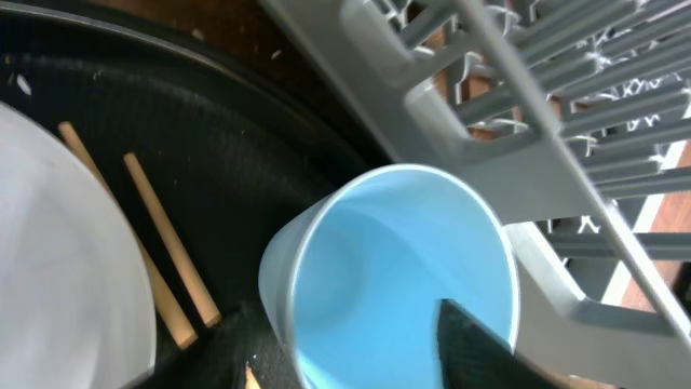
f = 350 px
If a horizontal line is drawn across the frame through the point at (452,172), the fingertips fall below it.
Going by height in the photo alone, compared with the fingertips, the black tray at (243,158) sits higher.
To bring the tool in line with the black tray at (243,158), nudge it left.
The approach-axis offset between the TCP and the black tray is 85 millimeters.
